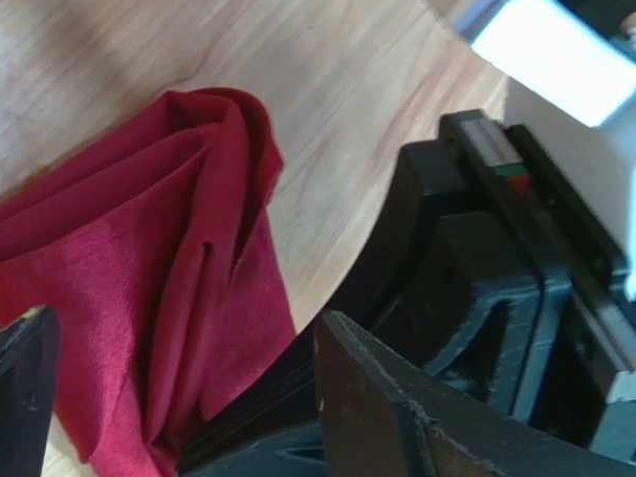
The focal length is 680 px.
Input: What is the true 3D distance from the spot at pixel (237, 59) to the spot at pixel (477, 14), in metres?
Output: ~0.120 m
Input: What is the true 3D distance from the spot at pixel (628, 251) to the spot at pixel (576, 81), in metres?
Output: ~0.036 m
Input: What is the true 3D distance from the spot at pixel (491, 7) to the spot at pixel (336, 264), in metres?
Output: ~0.180 m
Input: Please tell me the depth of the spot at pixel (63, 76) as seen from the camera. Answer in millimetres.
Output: ~174 mm
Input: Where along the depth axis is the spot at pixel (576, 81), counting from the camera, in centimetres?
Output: ~11.8 cm
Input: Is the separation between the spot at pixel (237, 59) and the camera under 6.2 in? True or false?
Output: False
